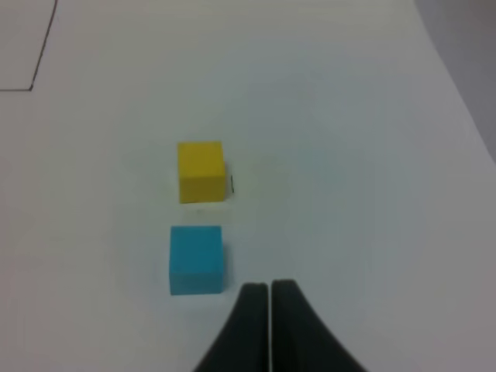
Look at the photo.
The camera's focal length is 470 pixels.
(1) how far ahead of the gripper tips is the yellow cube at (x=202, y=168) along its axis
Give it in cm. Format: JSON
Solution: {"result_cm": 26.7}
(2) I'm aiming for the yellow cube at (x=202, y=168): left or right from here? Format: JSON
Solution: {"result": "left"}
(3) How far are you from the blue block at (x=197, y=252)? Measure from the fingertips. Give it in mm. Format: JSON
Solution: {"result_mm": 227}
